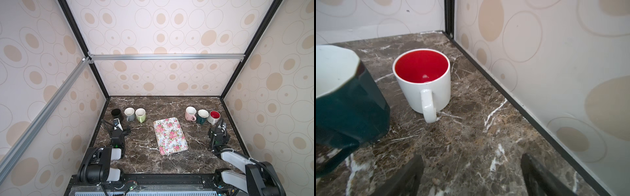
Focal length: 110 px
Left or right of the gripper: the dark green mug at column 348, row 108? Format: JSON
=> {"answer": "left"}
How far in the gripper's pointing direction does the dark green mug at column 348, row 108 lie beyond the fingertips in cm? Format: JSON
=> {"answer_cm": 2.6}
Point the gripper at the dark green mug at column 348, row 108: going by the camera picture, up or down? Format: JSON
=> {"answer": "up"}
